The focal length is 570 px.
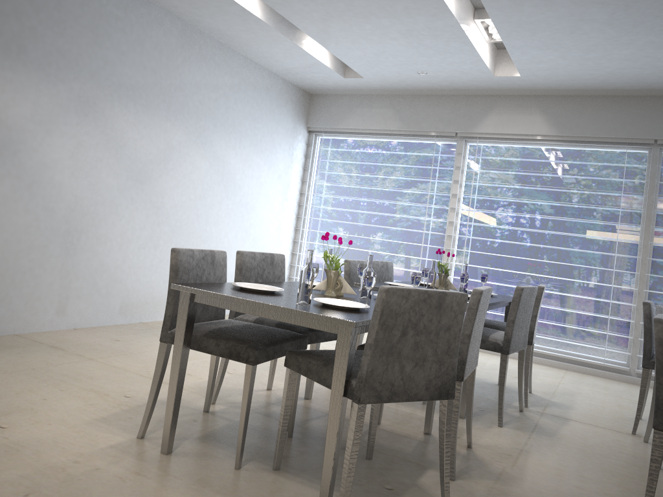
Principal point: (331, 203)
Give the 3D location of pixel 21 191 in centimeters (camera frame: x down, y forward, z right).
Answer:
(-8, 362, -196)

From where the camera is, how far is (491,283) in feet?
18.1

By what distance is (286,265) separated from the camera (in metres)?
6.52

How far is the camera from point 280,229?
6.33 metres

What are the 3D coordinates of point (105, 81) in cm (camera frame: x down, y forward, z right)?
(-87, 411, -162)

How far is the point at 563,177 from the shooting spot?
5.45m

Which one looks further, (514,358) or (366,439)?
(514,358)

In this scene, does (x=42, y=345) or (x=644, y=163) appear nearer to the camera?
(x=42, y=345)

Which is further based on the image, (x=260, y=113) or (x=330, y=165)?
(x=330, y=165)

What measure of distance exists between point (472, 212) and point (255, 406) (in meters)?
3.58

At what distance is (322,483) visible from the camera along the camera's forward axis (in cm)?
184

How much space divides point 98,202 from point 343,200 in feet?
9.75

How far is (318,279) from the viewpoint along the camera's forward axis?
257 inches

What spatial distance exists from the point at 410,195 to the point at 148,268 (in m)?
2.83

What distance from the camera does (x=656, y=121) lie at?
16.4 ft

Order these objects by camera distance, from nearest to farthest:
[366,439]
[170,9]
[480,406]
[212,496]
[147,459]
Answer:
1. [212,496]
2. [147,459]
3. [366,439]
4. [480,406]
5. [170,9]

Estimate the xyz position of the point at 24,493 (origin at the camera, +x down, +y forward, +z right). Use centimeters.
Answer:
(88, 173, -93)

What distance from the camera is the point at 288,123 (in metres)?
6.29

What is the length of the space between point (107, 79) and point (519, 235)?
393cm

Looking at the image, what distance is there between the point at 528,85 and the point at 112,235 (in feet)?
12.5

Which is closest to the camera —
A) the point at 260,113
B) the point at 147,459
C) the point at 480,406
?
the point at 147,459

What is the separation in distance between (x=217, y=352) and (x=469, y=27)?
317 centimetres

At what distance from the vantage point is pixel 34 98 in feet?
12.0
